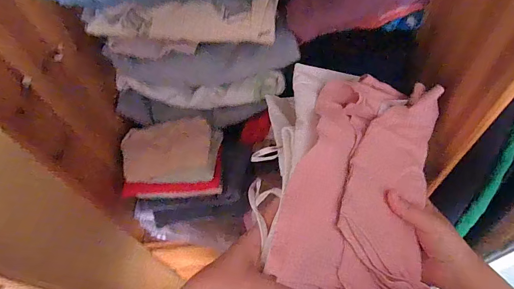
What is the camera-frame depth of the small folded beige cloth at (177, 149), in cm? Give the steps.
Edge pixels: (120, 148), (222, 138)
Actual size across the view ≈ 15.4 cm
Size in the image = √((222 - 120)² + (148 - 138)²) = 102 px
Focal length ≈ 320 px
Depth = focal length × actual size / size in the image = 320 × 15.4 / 102 = 48.3 cm
